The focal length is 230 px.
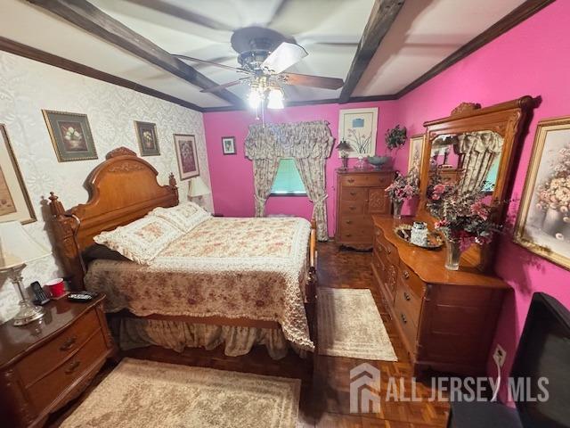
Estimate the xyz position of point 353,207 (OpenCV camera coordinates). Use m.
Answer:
(1.05, -0.10, 3.49)

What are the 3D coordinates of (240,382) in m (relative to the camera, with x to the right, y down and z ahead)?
(-0.34, 1.26, 1.71)

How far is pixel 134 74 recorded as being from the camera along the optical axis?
2.25 metres

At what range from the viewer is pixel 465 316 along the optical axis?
152cm

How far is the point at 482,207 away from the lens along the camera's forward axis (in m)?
1.44

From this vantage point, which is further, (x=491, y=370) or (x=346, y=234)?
(x=346, y=234)

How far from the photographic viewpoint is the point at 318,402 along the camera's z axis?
157 centimetres

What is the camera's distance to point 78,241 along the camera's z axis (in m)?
1.90

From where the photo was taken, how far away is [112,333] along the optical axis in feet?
6.83

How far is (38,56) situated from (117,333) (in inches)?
91.0

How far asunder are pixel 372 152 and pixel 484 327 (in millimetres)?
2852

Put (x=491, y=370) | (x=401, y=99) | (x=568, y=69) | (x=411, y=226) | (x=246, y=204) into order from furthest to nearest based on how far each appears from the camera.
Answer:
(x=246, y=204)
(x=401, y=99)
(x=411, y=226)
(x=491, y=370)
(x=568, y=69)

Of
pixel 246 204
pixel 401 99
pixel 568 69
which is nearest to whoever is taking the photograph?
pixel 568 69

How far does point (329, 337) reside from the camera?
208cm

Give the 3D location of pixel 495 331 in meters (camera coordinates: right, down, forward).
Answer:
(1.42, 0.79, 1.53)

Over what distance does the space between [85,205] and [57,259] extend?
472 mm

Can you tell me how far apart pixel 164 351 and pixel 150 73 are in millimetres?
2632

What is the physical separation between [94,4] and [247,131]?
275 centimetres

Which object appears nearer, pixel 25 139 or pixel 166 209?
pixel 25 139

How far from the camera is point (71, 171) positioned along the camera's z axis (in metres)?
1.96

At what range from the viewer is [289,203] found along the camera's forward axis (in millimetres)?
4230

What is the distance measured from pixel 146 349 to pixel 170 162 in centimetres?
230

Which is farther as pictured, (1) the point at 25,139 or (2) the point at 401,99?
(2) the point at 401,99
